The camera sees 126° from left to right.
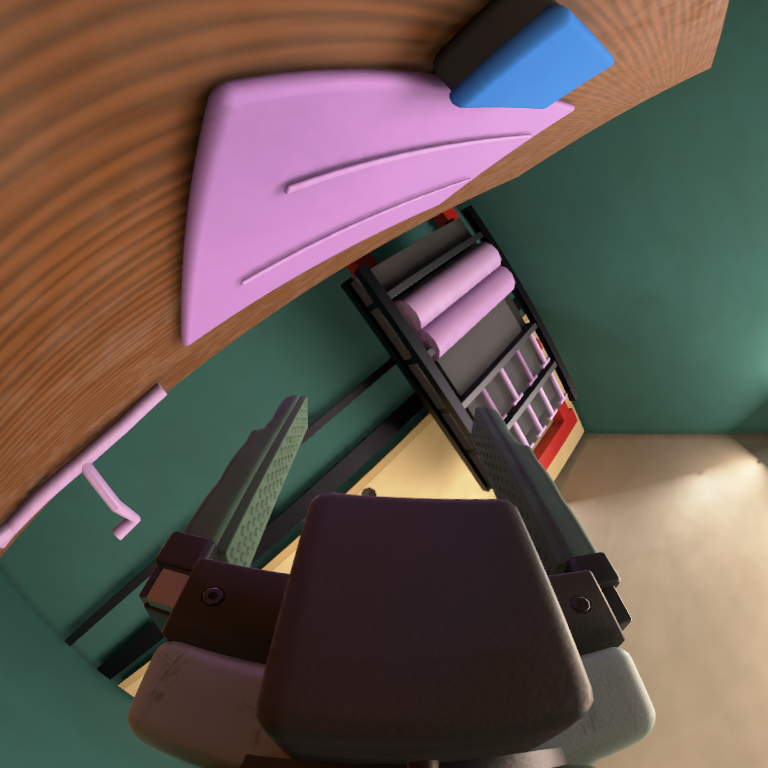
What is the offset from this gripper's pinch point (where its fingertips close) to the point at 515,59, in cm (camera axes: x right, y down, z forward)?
(5.1, -15.1, -7.4)

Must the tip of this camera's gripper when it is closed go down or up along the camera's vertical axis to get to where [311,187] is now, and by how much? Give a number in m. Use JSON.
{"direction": "up", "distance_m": 0.131}

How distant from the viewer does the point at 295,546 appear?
4.837ft

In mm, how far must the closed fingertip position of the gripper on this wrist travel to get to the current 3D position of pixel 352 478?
1606

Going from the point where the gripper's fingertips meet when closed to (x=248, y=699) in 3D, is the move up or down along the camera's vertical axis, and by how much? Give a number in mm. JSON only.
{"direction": "down", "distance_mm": 27}

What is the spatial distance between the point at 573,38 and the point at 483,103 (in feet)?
0.195

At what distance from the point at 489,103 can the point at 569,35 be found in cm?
6.0

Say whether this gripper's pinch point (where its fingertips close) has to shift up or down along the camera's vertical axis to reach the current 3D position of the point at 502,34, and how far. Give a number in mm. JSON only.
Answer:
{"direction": "up", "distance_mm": 162}

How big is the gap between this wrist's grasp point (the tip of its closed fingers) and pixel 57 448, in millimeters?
361

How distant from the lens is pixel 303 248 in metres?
0.285

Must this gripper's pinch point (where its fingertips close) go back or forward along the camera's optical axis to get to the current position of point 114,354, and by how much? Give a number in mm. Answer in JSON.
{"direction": "forward", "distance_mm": 41}

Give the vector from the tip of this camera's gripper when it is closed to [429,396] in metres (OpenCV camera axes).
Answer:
(0.191, 0.037, 1.322)

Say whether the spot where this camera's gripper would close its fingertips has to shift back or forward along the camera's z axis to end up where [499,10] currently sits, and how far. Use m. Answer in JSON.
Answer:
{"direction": "back", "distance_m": 0.089}

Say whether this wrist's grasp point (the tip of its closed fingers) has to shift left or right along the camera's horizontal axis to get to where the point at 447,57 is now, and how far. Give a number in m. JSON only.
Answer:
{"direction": "right", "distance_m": 0.026}

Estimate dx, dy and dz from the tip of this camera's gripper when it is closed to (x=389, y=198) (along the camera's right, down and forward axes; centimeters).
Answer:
(0.2, -20.2, 15.0)

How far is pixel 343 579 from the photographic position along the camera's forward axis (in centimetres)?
3.4

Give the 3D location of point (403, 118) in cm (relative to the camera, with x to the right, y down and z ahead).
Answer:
(1.1, -14.6, 15.4)

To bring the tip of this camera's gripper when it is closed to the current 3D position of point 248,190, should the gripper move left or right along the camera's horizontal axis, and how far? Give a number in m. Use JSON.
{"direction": "left", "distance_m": 0.065}

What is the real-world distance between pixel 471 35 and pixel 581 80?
0.382 ft

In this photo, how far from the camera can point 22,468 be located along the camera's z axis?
0.642 feet
